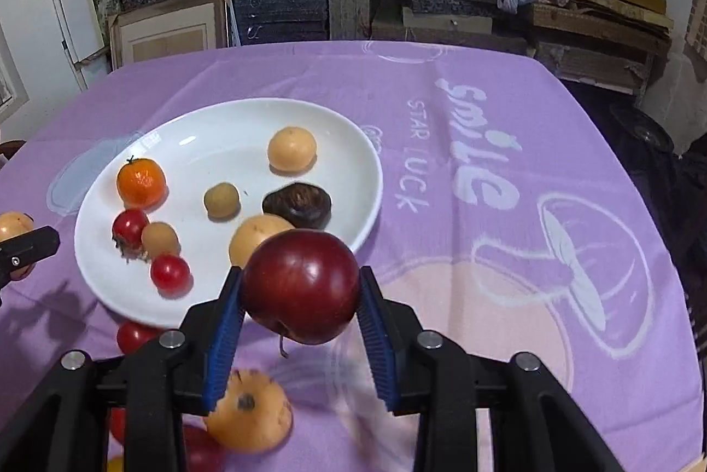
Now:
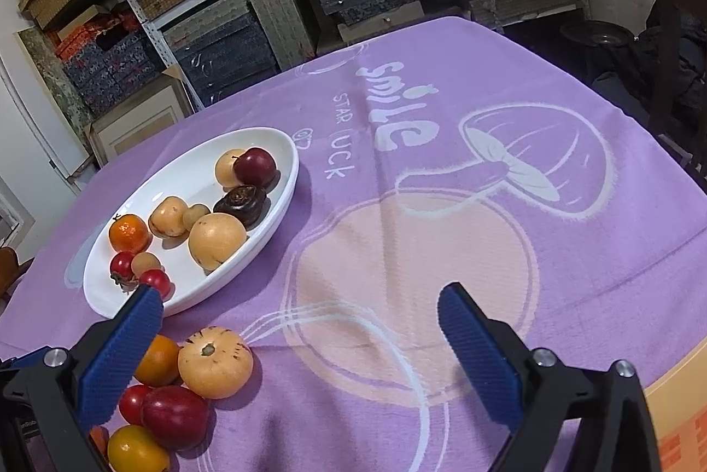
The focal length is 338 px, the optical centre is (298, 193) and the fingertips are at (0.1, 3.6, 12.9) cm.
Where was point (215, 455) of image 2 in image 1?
out of view
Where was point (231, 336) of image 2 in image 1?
[275, 392]
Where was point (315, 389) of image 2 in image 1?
[354, 463]
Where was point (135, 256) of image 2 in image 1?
[148, 221]
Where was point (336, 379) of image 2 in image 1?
[382, 460]
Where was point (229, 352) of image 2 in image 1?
[273, 414]
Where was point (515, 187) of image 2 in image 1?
[574, 300]
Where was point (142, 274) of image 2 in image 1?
[157, 255]
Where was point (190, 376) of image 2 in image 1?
[219, 427]
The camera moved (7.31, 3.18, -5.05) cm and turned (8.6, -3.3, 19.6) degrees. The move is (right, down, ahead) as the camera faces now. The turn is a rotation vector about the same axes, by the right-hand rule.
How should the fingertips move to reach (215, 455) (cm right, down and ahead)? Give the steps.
In image 1: out of view, so can't triangulate
Depth by eye ≈ 14.2 cm
Right of the camera ≈ -4.7 cm
Down from the camera ≈ 14.6 cm
From the fingertips = (right, down, depth) - fingertips = (-4.7, 14.6, 14.2) - (0.1, 3.6, 12.9) = (-4.8, 11.0, 1.3) cm
Would the fingertips close on that exact spot? no
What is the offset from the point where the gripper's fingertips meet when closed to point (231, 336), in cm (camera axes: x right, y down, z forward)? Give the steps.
In image 1: (275, 392)
Lens distortion: too large to triangulate
Depth by eye ≈ 17.9 cm
Right of the camera ≈ -3.9 cm
Down from the camera ≈ 8.2 cm
From the fingertips = (right, down, depth) - fingertips = (-3.9, 8.2, 17.9) - (0.1, 3.6, 12.9) = (-4.0, 4.6, 5.0) cm
Would the fingertips close on that exact spot? no
